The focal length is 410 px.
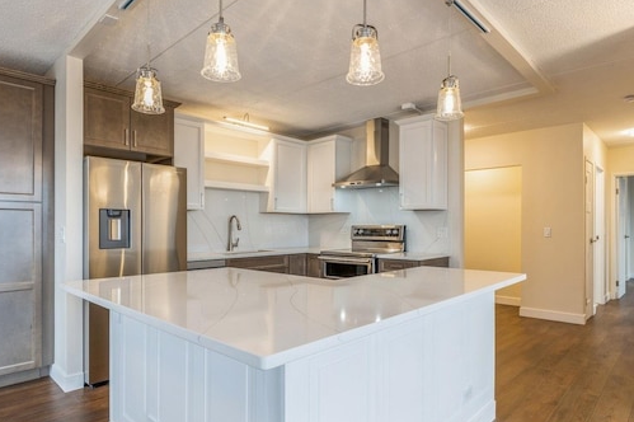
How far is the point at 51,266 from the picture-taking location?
10.2ft

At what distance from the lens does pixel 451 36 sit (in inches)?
103

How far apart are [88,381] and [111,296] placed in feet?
5.84

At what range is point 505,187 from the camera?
6.03 meters

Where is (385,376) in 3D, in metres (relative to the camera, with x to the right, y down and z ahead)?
(0.28, 0.66, 1.60)

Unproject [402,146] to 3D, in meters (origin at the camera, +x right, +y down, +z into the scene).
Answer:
(0.92, -0.69, 4.34)

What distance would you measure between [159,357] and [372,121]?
3573mm

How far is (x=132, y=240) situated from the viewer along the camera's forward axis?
319 cm

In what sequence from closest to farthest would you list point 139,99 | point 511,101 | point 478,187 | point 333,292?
point 333,292 < point 139,99 < point 511,101 < point 478,187

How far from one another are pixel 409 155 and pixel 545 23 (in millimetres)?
1994

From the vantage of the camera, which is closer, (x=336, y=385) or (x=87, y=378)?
(x=336, y=385)

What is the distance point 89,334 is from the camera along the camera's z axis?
9.85ft

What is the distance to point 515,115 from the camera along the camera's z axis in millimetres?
4367

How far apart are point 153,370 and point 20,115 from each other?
234 cm

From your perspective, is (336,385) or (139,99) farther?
(139,99)

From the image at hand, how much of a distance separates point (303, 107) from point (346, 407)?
3.36 m

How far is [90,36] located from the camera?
8.43 feet

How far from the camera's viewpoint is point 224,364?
1.45 m

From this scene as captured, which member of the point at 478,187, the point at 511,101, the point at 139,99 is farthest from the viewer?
the point at 478,187

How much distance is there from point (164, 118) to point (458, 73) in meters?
2.50

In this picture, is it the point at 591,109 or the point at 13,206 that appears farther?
the point at 591,109

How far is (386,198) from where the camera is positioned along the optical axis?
487 cm

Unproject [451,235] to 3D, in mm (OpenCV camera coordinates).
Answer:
(1423, 262, 4235)
